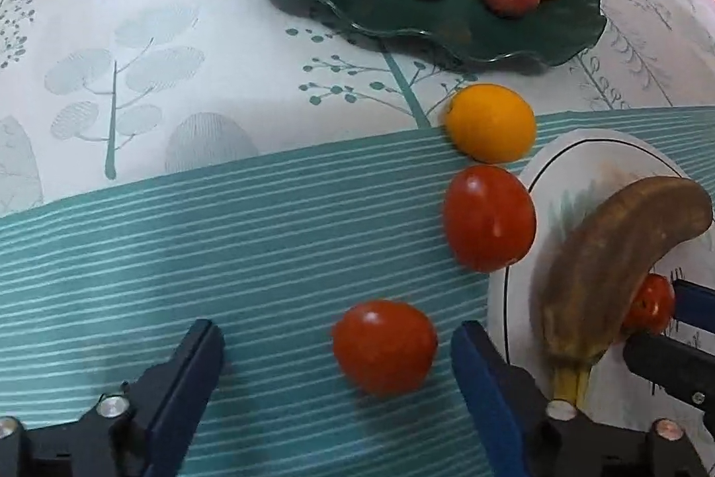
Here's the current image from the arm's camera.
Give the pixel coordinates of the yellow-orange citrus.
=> (491, 123)
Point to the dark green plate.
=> (400, 19)
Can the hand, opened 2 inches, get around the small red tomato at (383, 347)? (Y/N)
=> Y
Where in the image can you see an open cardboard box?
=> not visible
